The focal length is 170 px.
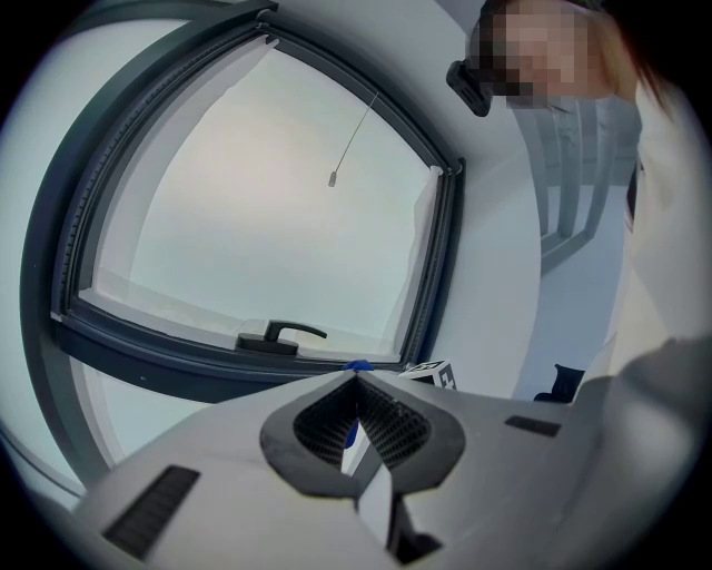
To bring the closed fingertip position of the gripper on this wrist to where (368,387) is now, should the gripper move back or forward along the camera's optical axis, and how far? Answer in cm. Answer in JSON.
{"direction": "back", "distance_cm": 2.2}

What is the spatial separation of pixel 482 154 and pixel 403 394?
86.4 cm

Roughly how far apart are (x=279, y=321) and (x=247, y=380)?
11.9 centimetres

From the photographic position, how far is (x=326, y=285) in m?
0.377

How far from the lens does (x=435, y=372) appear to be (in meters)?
0.208

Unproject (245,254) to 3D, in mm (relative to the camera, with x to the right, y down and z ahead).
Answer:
(-204, -59, 279)

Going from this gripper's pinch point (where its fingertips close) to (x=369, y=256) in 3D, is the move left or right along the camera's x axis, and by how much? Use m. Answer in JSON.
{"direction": "right", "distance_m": 0.032}

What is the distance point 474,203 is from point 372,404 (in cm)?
67.7

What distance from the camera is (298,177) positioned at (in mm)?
311

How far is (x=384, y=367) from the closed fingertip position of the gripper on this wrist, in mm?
366

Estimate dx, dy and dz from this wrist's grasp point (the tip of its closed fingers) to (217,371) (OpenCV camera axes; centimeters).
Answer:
(-21.8, 7.7, 8.9)

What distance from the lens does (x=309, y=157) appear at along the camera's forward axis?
31.6 cm

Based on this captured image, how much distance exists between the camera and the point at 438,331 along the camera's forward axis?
1.570ft

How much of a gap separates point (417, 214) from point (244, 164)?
0.502 meters

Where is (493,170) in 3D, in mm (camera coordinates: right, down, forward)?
(503, -420, 434)

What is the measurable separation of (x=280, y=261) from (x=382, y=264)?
0.264m

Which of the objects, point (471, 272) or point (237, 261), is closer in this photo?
point (237, 261)

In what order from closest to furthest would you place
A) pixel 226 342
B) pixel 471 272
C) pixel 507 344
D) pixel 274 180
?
pixel 226 342, pixel 274 180, pixel 507 344, pixel 471 272

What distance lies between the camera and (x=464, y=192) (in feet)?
1.707

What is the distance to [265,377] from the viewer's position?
0.794 ft

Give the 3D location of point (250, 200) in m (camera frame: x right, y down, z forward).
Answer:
(-0.197, -0.162, 0.270)

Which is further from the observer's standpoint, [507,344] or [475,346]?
[475,346]

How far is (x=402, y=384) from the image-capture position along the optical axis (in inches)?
3.30

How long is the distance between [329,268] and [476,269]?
1.391 ft

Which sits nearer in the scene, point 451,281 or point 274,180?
point 274,180

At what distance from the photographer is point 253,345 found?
0.870 ft

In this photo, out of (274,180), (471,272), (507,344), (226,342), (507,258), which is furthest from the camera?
(471,272)
